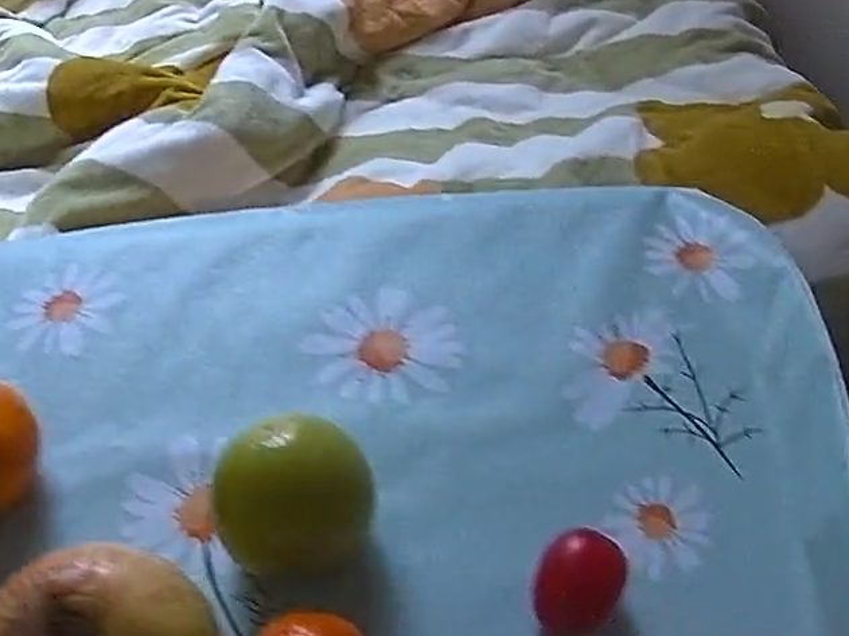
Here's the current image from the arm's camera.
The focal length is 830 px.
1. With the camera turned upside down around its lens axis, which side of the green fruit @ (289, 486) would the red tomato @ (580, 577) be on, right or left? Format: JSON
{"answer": "left"}
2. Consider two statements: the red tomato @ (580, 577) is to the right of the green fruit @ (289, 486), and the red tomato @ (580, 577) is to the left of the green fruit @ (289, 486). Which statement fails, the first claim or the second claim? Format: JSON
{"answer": "the second claim"}
